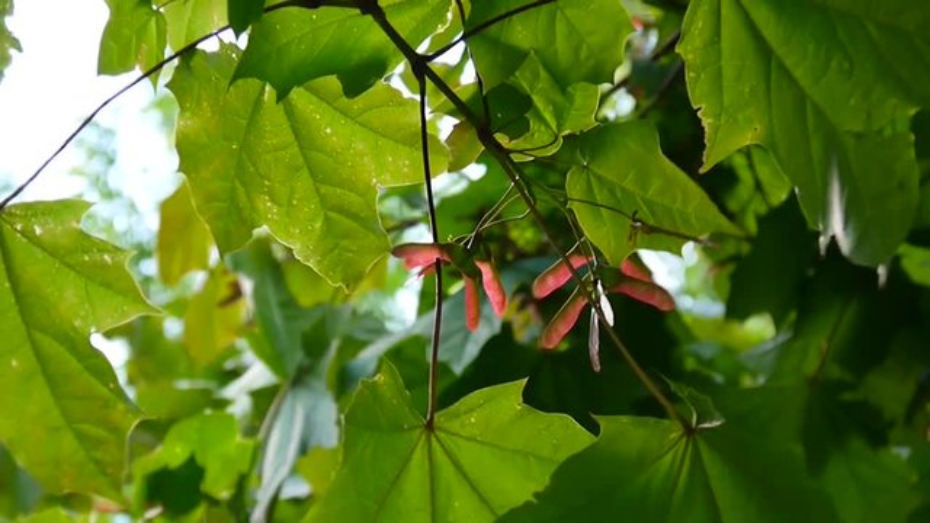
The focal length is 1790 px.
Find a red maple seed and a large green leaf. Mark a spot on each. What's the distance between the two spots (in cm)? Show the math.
Red maple seed: pixel (563, 321), depth ≈ 66.5 cm
Large green leaf: pixel (294, 163), depth ≈ 70.3 cm
Gap in the image plane ≈ 12.0 cm
Depth gap = 70.3 - 66.5 = 3.8 cm
Straight-line distance = sqrt(gap in the image plane^2 + depth gap^2) = sqrt(12.0^2 + 3.8^2) = 12.6 cm
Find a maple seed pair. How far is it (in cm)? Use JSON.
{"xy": [603, 284], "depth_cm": 66.7}
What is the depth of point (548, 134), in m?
0.69
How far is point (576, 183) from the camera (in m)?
0.70
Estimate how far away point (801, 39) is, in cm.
66.5
